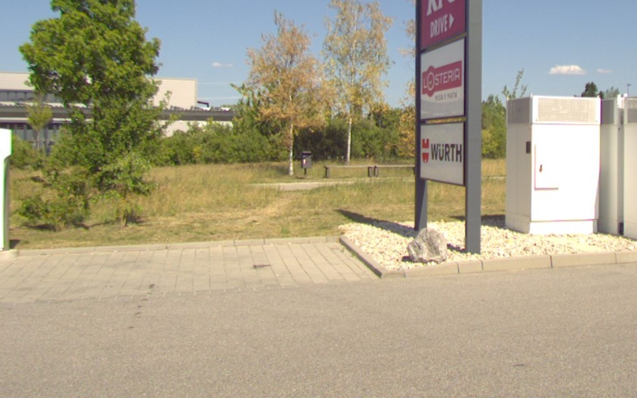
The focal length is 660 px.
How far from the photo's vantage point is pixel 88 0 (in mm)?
16050

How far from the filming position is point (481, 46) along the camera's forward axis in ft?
28.4

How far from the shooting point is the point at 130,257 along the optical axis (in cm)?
1006

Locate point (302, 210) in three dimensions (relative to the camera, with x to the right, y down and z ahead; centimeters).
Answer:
(-34, 25, 1545)

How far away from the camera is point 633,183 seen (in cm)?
1006

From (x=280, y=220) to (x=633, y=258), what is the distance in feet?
23.1

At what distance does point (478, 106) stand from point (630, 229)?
3608 mm

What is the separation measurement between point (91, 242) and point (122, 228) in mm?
1072

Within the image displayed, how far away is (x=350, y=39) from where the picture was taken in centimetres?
2871

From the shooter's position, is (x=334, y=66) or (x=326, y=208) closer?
(x=326, y=208)

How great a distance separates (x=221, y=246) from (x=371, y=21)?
68.7ft

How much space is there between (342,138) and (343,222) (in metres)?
22.2

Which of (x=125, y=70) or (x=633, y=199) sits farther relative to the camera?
(x=125, y=70)

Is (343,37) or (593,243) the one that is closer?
(593,243)

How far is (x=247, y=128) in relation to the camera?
114 feet

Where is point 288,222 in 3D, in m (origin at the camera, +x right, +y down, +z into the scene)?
(-0.56, 0.44, 13.46)

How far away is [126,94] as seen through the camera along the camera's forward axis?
1617cm

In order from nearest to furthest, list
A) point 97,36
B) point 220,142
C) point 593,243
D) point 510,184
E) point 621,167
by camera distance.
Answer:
1. point 593,243
2. point 621,167
3. point 510,184
4. point 97,36
5. point 220,142

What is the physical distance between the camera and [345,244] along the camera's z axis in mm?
10487

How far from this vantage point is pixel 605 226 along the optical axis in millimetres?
10882

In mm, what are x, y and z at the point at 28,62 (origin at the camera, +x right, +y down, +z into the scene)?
(-6451, -3019, 15665)

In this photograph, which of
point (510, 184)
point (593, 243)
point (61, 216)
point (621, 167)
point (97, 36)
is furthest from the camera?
point (97, 36)

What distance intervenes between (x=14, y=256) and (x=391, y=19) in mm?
23770
